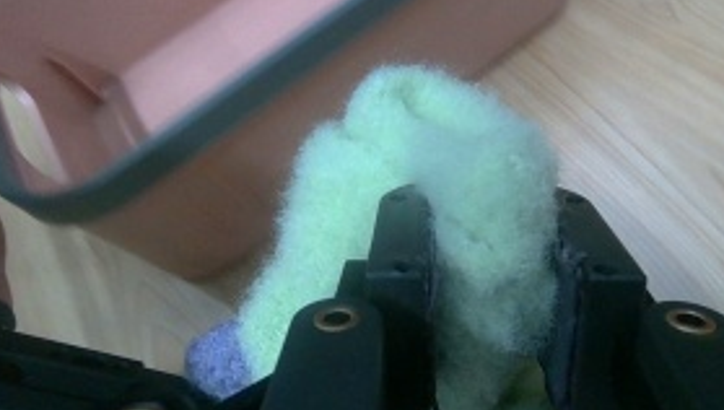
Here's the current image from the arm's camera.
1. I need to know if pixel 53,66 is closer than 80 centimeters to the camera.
yes
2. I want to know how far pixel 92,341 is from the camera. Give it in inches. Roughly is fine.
11 inches
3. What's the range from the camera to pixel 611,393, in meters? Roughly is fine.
0.07 meters
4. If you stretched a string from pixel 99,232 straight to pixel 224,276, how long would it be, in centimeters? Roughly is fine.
6 centimeters
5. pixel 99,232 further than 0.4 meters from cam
no
